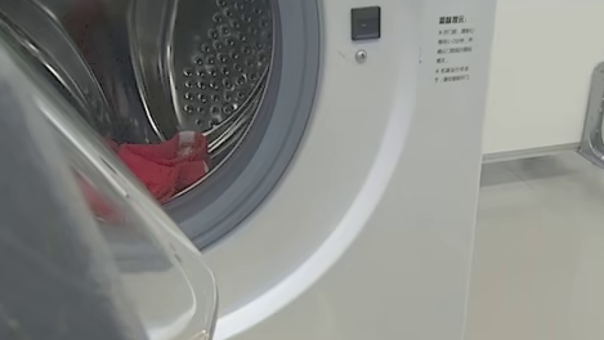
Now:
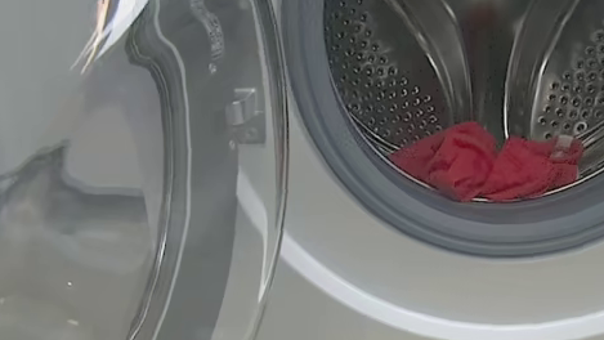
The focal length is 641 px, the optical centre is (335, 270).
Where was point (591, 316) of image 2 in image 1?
[239, 310]
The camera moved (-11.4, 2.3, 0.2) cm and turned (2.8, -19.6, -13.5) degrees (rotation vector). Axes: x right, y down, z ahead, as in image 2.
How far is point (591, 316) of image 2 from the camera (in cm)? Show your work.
In image 1: (239, 310)
Lens distortion: small
Without the rotation = (239, 310) rotated by (-2.8, 19.6, 13.5) degrees = (448, 344)
Parallax in x = 448 - 591 = -143 px
Pixels from centre = 448 - 335 = 113 px
Depth = (focal length * move right - pixels from centre * move ahead) / parallax = (641 * (-11.4) - 113 * 0.2) / (-143) = (-7307.4 - 22.6) / (-143) = -7330 / (-143) = 51.3 cm
